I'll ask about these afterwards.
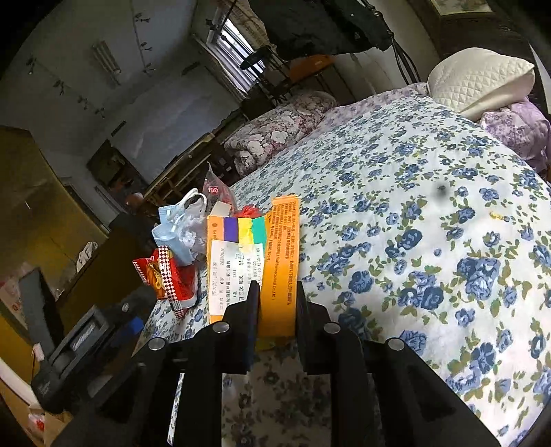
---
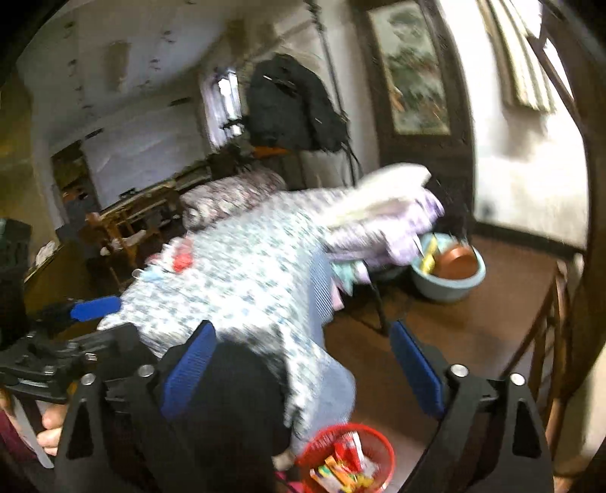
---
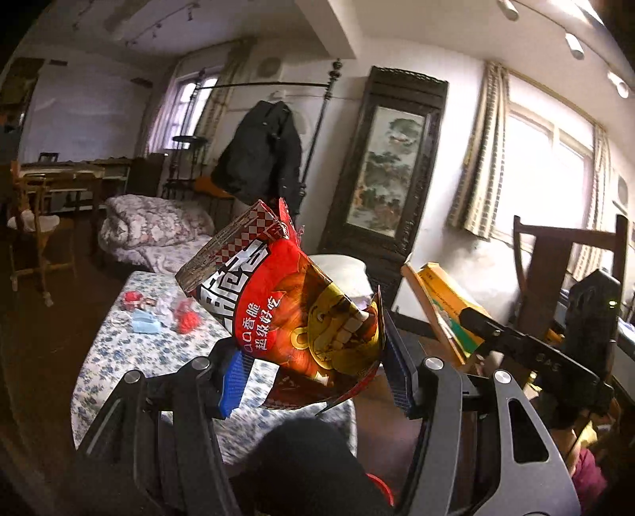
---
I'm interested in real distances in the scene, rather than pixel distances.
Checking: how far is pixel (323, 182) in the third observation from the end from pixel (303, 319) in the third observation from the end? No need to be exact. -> 7 inches
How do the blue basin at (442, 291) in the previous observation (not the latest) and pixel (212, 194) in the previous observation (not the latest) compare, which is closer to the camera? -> The blue basin at (442, 291) in the previous observation (not the latest)
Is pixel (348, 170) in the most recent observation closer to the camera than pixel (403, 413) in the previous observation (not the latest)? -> No
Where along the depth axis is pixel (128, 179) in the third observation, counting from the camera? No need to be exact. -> 106 inches
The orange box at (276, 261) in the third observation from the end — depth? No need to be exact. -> 5 inches
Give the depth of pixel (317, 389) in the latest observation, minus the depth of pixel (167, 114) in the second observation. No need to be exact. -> -105 inches
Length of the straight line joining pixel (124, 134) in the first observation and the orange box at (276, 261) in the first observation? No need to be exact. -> 148 inches
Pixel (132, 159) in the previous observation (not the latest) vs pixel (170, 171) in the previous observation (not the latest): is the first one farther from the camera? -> No
